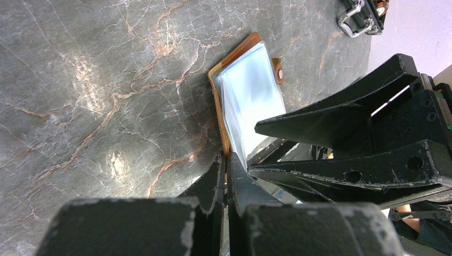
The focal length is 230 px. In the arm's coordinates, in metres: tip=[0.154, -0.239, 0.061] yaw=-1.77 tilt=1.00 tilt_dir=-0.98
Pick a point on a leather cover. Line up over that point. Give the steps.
Leather cover: at (250, 42)
Where the gripper would land: (175, 141)
Offset right in the picture ≈ 0.084 m
Offset up in the picture ≈ 0.082 m
Picture right, in the arm's axes = (cos(yaw), sin(yaw)) = (cos(-1.77), sin(-1.77)) = (-0.198, -0.980)
Picture up, in the arm's axes = (-sin(yaw), cos(yaw)) = (0.980, -0.198)
Move = offset right * picture right + offset up * picture up = 0.084 * (-0.198, -0.980) + 0.082 * (0.980, -0.198) = (0.064, -0.099) m
Target = tip + move = (0.154, -0.239) + (0.064, -0.099) = (0.218, -0.338) m
Distance to move = sqrt(0.064^2 + (-0.099)^2) = 0.118 m
Lined up before moving (within 0.02 m)? 0.118 >= 0.02, so no
